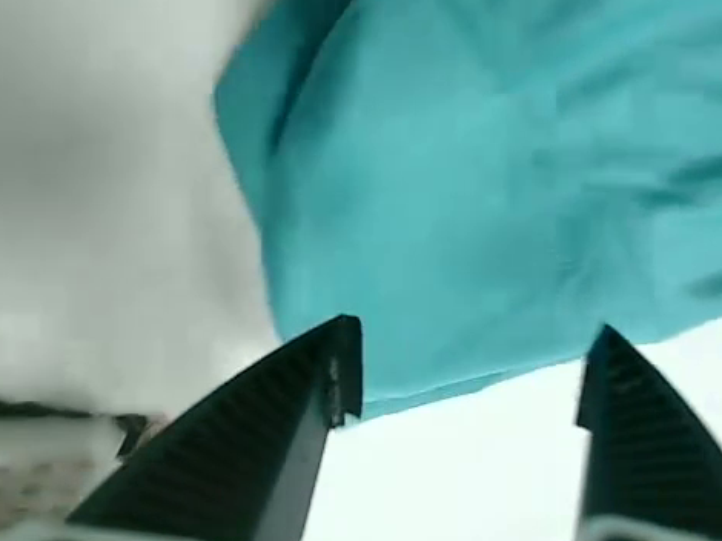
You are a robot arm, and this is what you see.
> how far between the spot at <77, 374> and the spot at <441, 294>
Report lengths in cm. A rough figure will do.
11 cm
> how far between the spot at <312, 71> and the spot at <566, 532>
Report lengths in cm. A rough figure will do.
17 cm
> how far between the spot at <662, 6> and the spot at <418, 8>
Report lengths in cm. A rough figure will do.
6 cm
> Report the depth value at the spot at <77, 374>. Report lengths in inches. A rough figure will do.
8 in
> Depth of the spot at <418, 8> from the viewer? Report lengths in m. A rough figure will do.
0.16 m
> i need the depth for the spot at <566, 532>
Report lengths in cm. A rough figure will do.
23 cm
